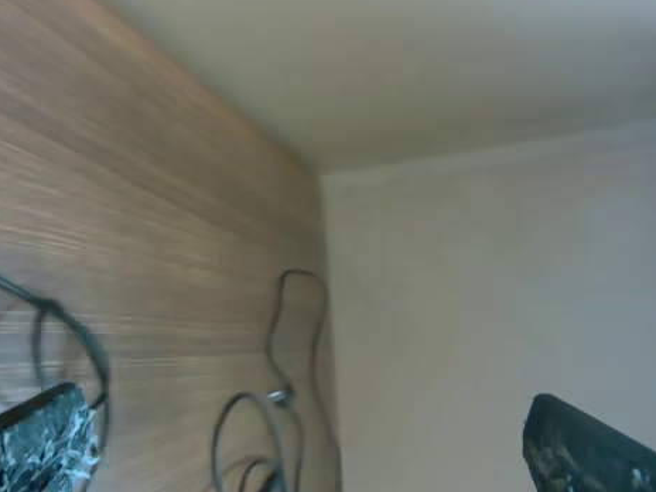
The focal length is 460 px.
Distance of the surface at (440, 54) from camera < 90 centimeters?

Yes.

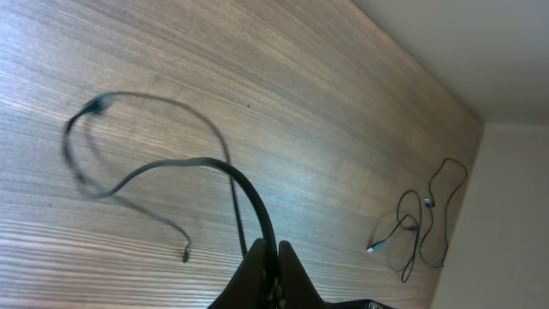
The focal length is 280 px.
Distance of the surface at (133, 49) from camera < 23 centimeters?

No.

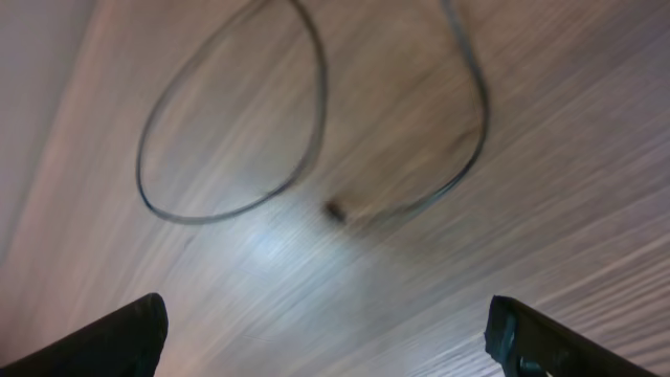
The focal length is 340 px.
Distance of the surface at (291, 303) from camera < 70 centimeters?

Yes.

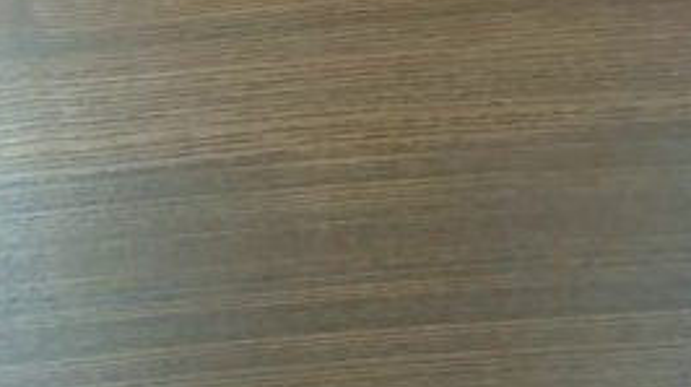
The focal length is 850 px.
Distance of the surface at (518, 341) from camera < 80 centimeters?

Yes.

